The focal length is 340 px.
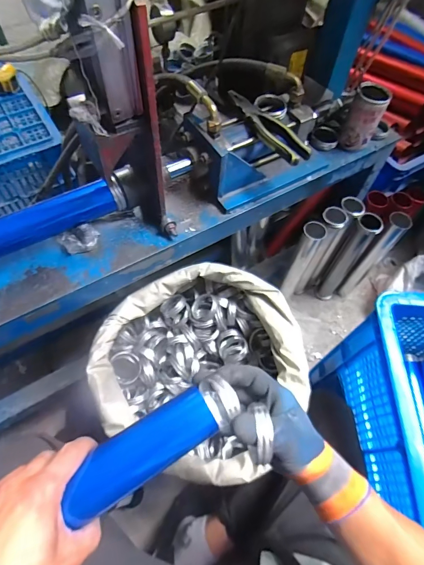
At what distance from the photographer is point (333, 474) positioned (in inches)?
13.53

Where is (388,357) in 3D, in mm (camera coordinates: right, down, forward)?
(270, 115, 520)

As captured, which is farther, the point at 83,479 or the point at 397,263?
the point at 397,263

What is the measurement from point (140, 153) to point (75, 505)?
1.448 feet

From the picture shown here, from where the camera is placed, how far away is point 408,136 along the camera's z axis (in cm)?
91.9

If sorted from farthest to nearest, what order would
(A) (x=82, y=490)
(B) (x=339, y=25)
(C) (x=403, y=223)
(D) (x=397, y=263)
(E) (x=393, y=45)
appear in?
(D) (x=397, y=263) → (E) (x=393, y=45) → (C) (x=403, y=223) → (B) (x=339, y=25) → (A) (x=82, y=490)

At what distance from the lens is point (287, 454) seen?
1.078 feet

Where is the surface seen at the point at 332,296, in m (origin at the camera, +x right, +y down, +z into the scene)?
(0.393, 0.046, 1.109)

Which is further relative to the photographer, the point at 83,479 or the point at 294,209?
the point at 294,209

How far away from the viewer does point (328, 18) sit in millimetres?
627

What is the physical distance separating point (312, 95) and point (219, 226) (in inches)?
15.02

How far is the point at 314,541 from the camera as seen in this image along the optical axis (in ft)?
1.52

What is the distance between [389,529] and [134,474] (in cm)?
24.9

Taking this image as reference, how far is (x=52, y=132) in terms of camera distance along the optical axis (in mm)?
862

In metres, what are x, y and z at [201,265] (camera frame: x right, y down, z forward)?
(-0.021, -0.032, 0.651)

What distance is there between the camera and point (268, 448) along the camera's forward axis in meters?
0.32

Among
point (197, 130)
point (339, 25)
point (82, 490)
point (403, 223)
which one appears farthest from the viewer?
point (403, 223)

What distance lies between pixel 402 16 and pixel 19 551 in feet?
4.39

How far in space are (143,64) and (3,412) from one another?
0.77m

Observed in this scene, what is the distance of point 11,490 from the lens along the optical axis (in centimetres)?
25.7

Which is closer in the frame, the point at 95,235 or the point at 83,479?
the point at 83,479

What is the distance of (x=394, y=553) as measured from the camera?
320mm

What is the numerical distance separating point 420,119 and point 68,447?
104.9cm
